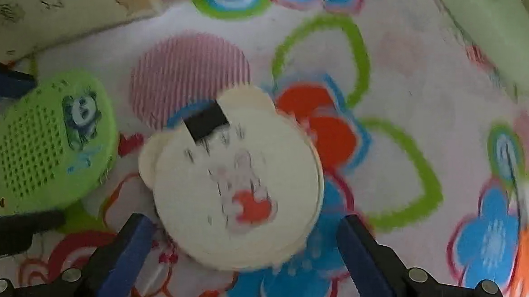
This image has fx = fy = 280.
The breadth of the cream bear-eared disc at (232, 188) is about 74 millimetres.
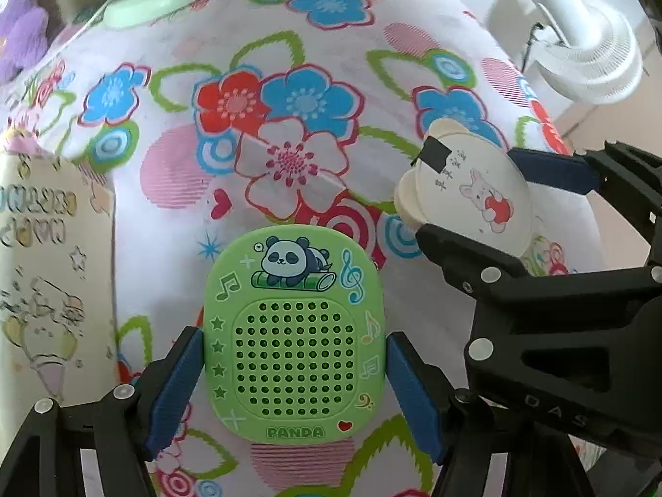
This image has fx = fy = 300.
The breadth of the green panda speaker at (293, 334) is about 72 millimetres.
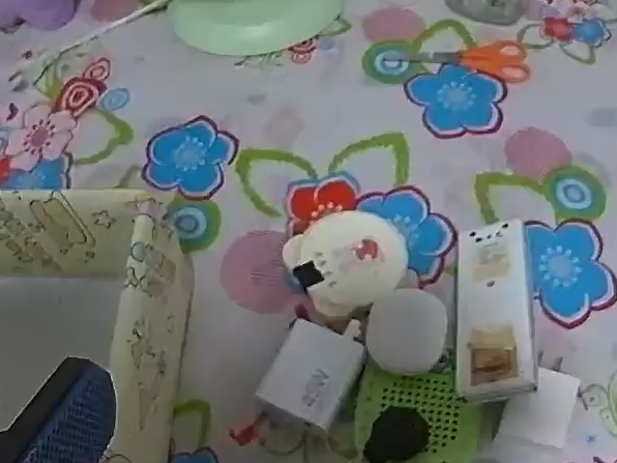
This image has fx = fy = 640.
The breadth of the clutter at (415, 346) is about 50 millimetres.
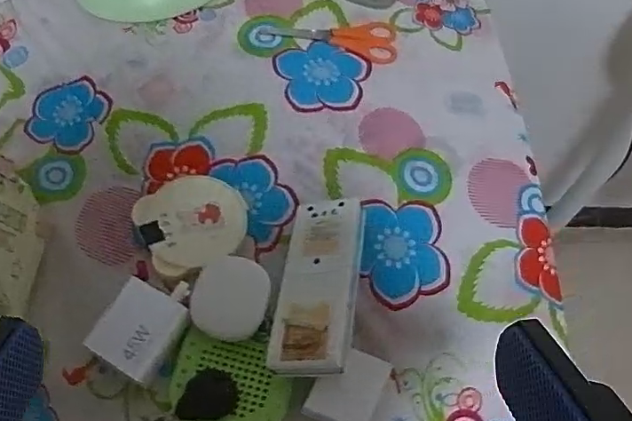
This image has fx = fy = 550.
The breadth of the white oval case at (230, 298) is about 50 millimetres.
